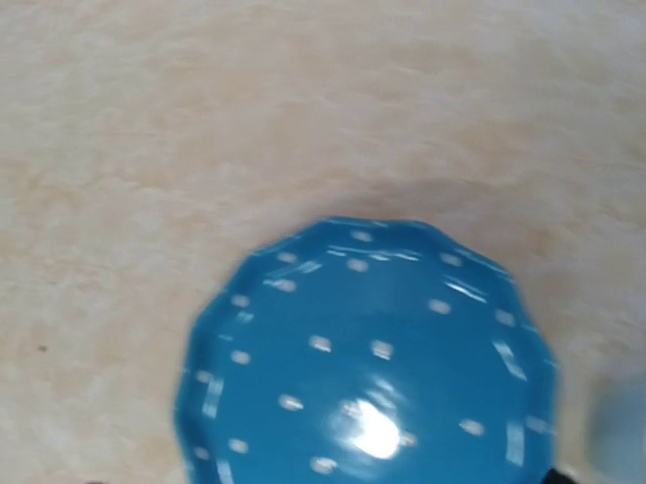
Along the camera's viewing axis, the spot at pixel (439,337) is twenty-six centimetres out.
The z-distance from the camera to the spot at pixel (29,149) is forty centimetres.
The distance from the camera to the spot at pixel (291,125) is thirty-six centimetres.
Seen from the camera, the spot at pixel (583,126) lies at a depth of thirty-three centimetres.
Looking through the camera, the spot at pixel (295,204) is about thirty-four centimetres away.
The range from the camera to the spot at pixel (527,273) is thirty-one centimetres.
